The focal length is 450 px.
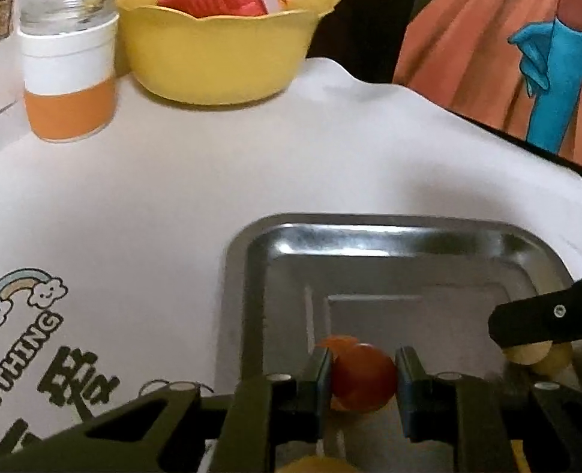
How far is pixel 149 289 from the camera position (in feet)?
0.753

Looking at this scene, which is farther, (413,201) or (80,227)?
(413,201)

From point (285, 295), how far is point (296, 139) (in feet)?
0.567

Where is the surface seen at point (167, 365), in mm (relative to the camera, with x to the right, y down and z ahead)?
(-59, 59, 196)

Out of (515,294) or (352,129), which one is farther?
(352,129)

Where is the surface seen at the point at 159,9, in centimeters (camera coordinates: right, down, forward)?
(-10.1, -16.2, 28.2)

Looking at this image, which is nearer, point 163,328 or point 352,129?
point 163,328

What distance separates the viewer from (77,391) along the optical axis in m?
0.178

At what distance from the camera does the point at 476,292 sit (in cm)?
24.6

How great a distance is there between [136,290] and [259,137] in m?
0.184

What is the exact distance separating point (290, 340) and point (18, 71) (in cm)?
30.8

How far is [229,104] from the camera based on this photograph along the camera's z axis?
0.403 m

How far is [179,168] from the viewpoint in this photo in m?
0.316

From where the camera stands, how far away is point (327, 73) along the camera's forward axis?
47.8cm

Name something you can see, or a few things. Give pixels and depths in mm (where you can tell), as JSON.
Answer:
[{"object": "orange-and-white jar", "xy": [67, 80], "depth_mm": 291}, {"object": "orange fruit", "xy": [337, 346]}, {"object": "yellow bowl", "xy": [222, 44], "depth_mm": 318}, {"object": "yellowish fruit", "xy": [531, 355], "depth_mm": 170}, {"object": "metal tray", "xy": [390, 248], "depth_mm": 264}, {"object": "small red round fruit", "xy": [364, 376]}]

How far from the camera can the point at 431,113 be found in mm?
450

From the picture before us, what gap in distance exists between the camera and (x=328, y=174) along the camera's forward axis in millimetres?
334

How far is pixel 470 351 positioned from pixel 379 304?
56mm
